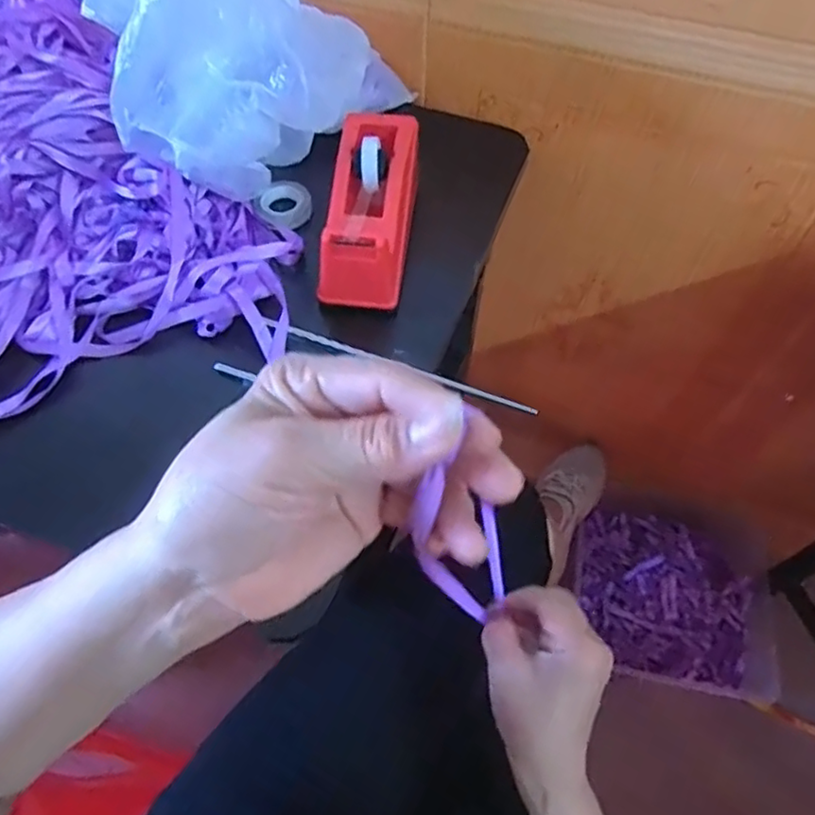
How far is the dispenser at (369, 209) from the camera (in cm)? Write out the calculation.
Opposite edges: (383, 113), (354, 307)
Actual span: about 15.4 cm
Span in the image = sqrt((383 - 354)^2 + (307 - 113)^2) = 196 px
Focal length: about 640 px
Distance from the camera = focal length * actual span / span in the image = 640 * 15.4 / 196 = 50.3 cm
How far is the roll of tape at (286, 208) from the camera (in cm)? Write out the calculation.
Opposite edges: (253, 205), (312, 205)
Actual span: about 5.0 cm
Span in the image = 312 - 253 = 59 px
Distance from the camera = focal length * actual span / span in the image = 640 * 5.0 / 59 = 54.2 cm
